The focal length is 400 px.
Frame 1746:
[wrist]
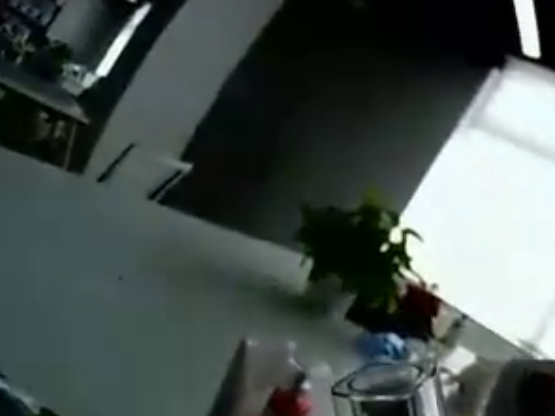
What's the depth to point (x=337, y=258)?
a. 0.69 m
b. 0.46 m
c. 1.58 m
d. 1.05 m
d
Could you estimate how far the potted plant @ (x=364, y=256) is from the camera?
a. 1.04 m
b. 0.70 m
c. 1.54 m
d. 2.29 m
a
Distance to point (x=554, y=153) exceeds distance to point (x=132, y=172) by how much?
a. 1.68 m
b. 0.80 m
b
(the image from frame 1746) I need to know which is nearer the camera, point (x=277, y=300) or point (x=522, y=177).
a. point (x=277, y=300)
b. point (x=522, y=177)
a
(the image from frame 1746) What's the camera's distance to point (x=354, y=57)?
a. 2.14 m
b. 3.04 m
b
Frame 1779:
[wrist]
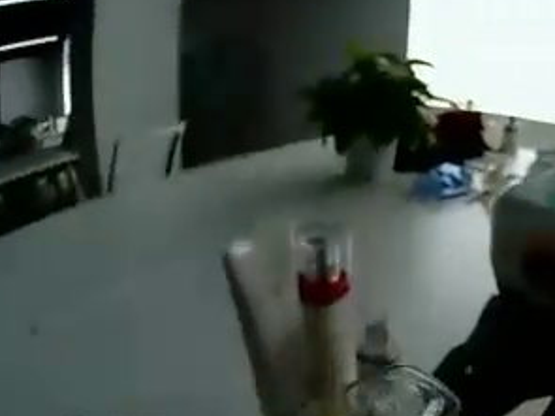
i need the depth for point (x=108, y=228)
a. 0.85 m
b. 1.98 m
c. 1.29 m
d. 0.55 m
a
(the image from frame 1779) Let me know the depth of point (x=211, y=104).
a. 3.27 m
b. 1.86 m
a
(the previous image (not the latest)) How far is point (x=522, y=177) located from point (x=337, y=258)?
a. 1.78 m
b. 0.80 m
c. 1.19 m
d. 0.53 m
a
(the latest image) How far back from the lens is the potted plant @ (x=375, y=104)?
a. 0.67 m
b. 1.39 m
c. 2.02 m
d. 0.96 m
d
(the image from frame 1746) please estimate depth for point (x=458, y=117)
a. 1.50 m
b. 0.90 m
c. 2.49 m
c
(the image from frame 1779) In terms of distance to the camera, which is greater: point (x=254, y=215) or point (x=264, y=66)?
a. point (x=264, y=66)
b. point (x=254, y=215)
a
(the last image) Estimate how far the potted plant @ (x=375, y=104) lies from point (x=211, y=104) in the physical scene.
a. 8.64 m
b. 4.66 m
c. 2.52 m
c
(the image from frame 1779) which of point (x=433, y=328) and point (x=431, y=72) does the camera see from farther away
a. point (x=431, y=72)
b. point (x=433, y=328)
a
